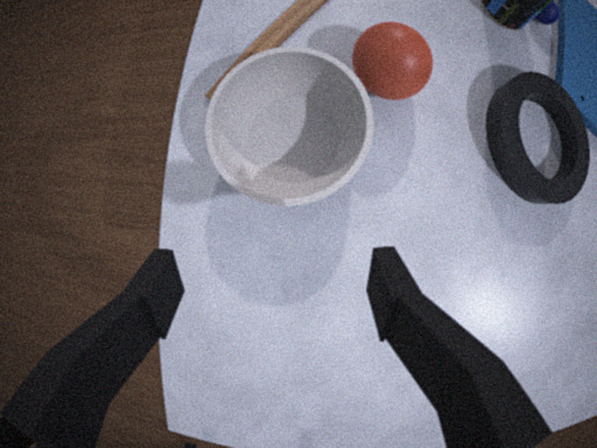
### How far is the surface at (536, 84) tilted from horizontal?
0°.

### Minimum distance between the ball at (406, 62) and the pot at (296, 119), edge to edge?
0.9 cm.

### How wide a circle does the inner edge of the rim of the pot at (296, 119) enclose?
9.2 cm.

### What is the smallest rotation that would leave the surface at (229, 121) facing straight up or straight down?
74°.

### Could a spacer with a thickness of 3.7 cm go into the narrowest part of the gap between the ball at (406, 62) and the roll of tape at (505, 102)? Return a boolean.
True

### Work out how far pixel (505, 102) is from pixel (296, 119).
16.4 cm.

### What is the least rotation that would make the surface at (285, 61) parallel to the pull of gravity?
6°.

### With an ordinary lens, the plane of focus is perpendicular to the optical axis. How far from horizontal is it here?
5°.

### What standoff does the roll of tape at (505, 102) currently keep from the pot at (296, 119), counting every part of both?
10.8 cm.

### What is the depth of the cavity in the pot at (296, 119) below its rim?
4.4 cm.

